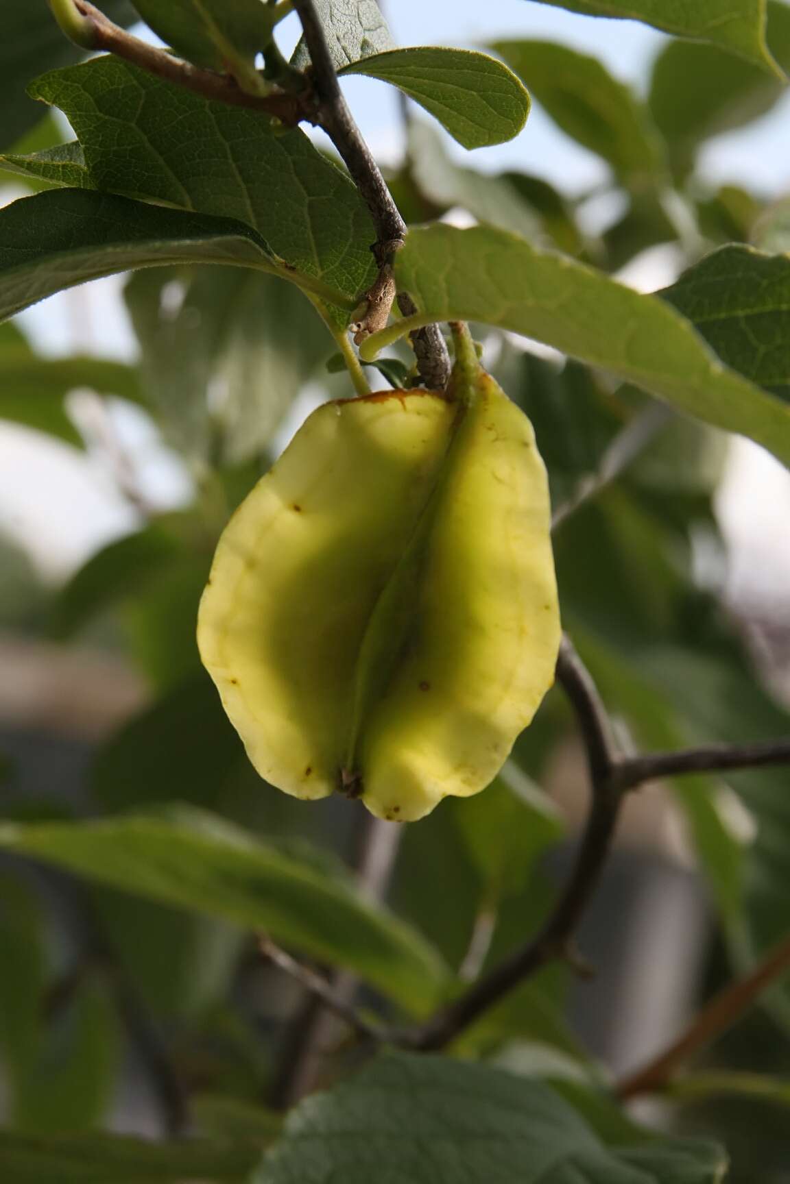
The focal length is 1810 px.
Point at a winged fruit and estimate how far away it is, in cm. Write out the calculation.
Pixel: (390, 597)
Edge pixels: (330, 792), (464, 334)
Apparent span = sqrt((464 - 330)^2 + (792 - 334)^2) = 477 px
Actual span: about 4.0 cm
Distance from the camera = focal length * actual span / apparent span = 1810 * 4.0 / 477 = 15.2 cm
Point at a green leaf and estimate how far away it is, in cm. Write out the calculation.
Pixel: (217, 166)
Edge pixels: (44, 76), (369, 247)
Apparent span = sqrt((369 - 44)^2 + (247 - 76)^2) = 367 px
Actual span: about 3.3 cm
Distance from the camera = focal length * actual span / apparent span = 1810 * 3.3 / 367 = 16.3 cm
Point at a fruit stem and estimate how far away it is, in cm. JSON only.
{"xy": [464, 365], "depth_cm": 14.9}
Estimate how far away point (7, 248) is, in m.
0.154
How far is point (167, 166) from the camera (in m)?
0.163
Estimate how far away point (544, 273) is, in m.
0.139
